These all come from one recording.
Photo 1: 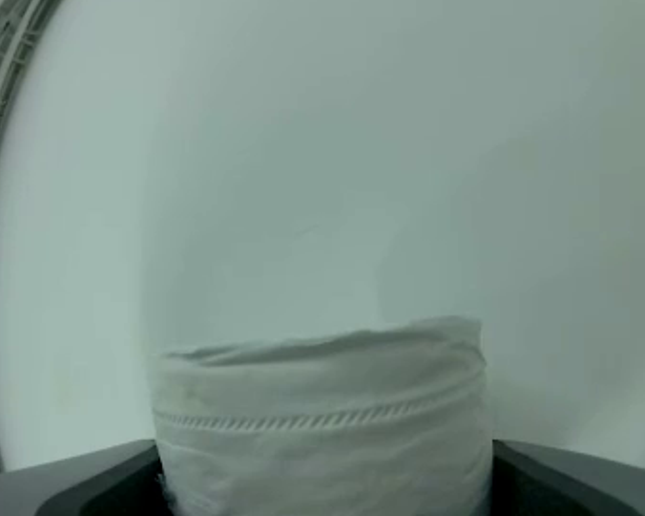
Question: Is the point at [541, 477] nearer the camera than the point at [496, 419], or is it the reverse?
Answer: It looks like the point at [541, 477] is nearer.

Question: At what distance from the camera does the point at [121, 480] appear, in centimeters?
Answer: Depth: 4.3 cm.

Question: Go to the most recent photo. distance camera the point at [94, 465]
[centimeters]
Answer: Roughly 4.5 cm from the viewpoint.

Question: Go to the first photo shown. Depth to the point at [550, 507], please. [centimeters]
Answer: It's roughly 3.6 cm from the lens.

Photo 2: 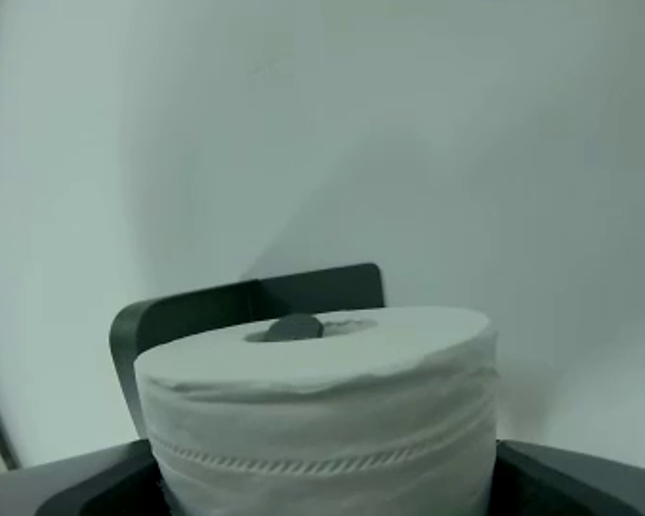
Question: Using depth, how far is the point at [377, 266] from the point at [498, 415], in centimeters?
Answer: About 11.6 cm apart.

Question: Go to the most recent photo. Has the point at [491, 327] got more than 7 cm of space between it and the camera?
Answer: yes

